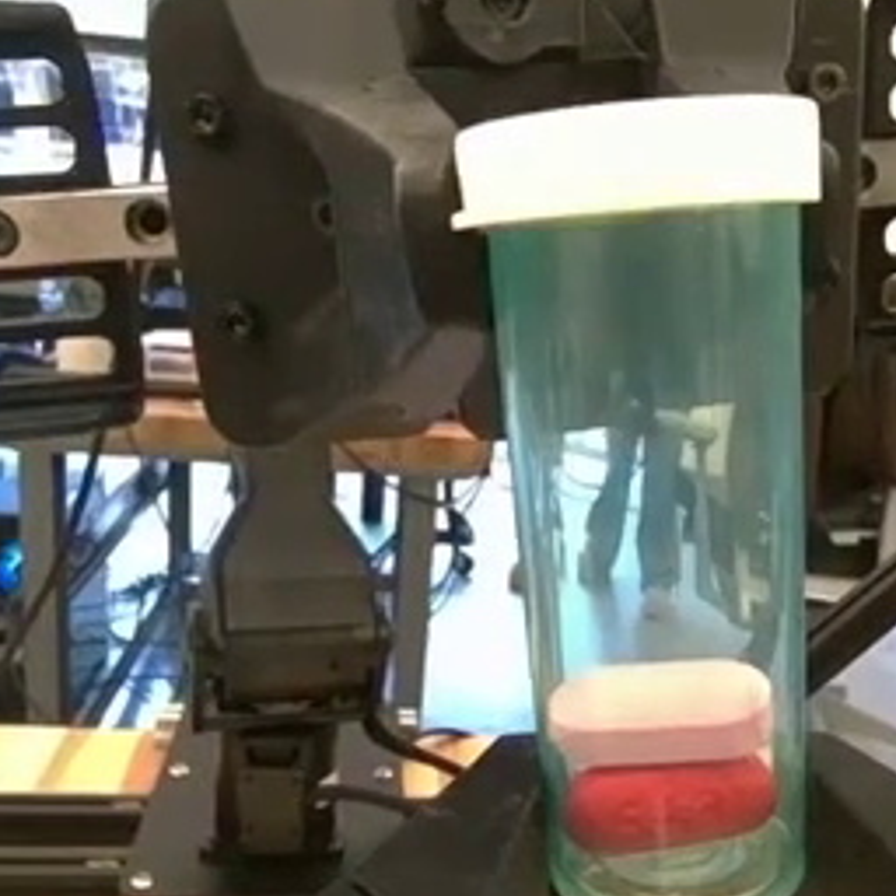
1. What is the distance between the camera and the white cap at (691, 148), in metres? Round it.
0.08 metres
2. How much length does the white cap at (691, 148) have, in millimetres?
27 millimetres
